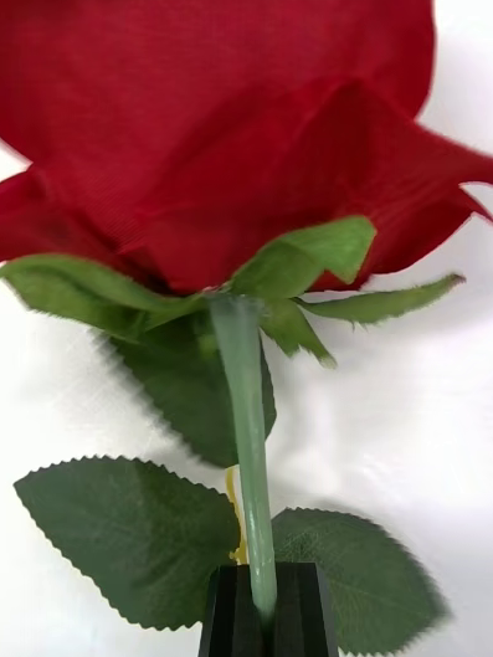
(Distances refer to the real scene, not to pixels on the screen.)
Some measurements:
distance from pixel x=45, y=512 to pixel x=157, y=415 is roughly 35 mm
Taking depth into account, pixel x=194, y=534 and pixel x=80, y=345 are 64 mm apart.
Comparing pixel x=121, y=448 and pixel x=194, y=534, the smaller distance from the camera belongs to pixel x=194, y=534.
The Euclidean distance from pixel x=106, y=508 to pixel x=8, y=160 measures 100 mm.
The photo places pixel x=80, y=345 at a depth of 141 mm.
From where the picture was taken, pixel x=8, y=160 is about 139 mm away.
